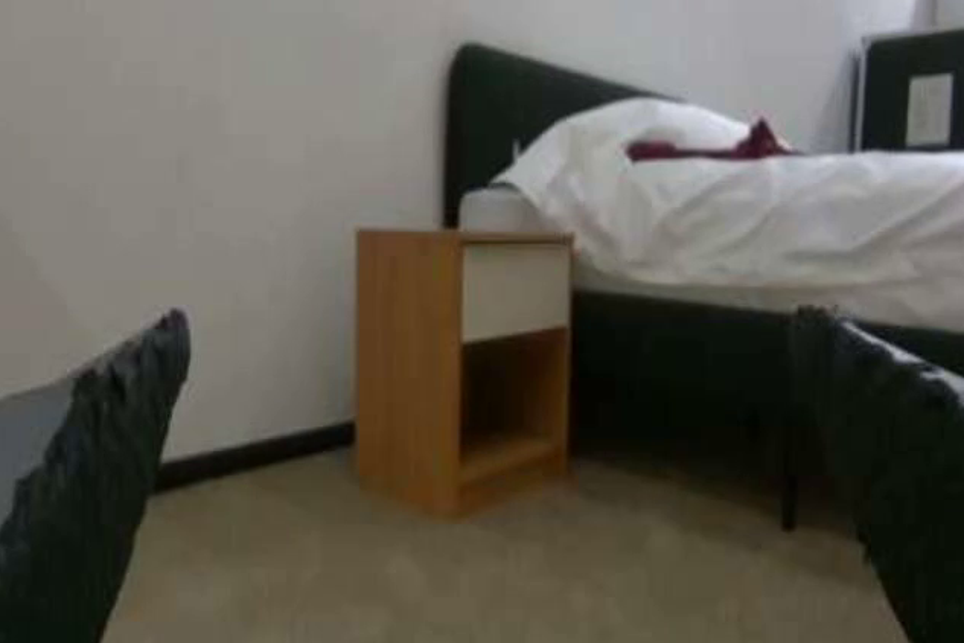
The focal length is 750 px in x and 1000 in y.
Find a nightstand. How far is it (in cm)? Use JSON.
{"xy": [460, 308], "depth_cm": 147.2}
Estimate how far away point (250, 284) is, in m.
1.755
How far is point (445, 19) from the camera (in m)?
2.102
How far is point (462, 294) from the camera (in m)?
1.469
